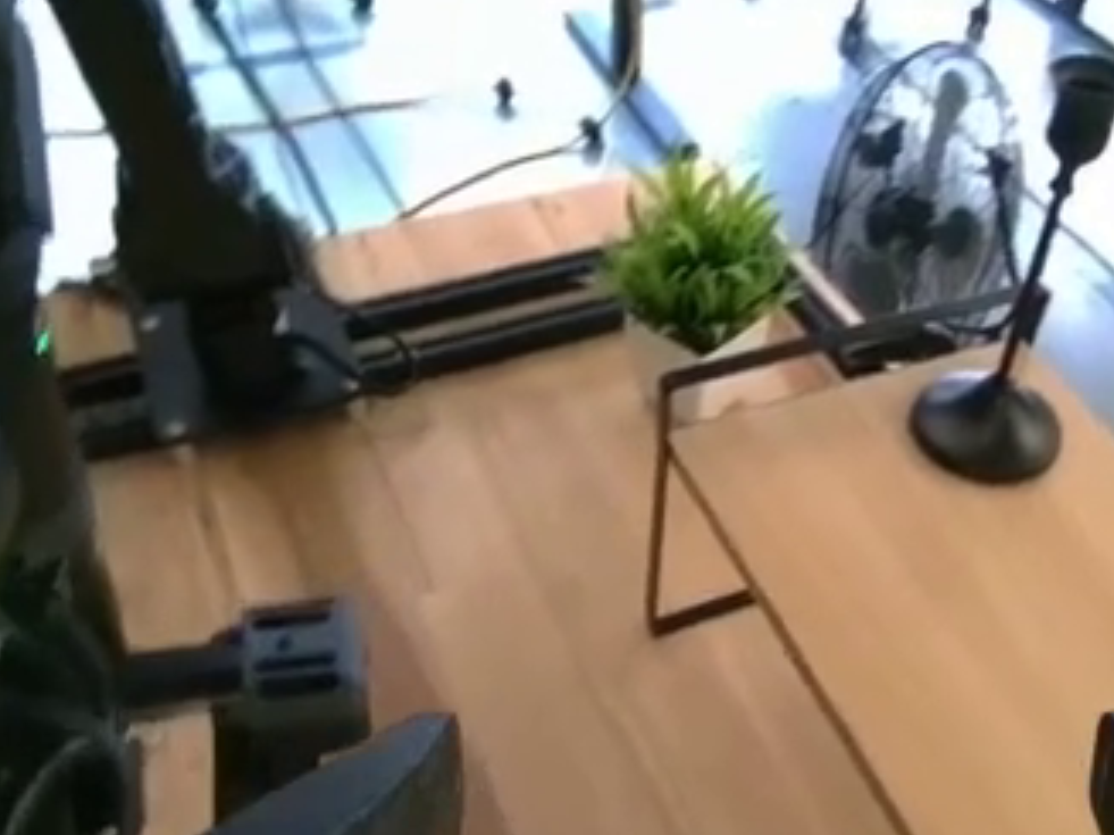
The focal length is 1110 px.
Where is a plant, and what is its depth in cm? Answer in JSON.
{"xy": [700, 277], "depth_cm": 62.4}
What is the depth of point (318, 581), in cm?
61.8
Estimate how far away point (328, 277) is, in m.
0.79
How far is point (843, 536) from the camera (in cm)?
46.5
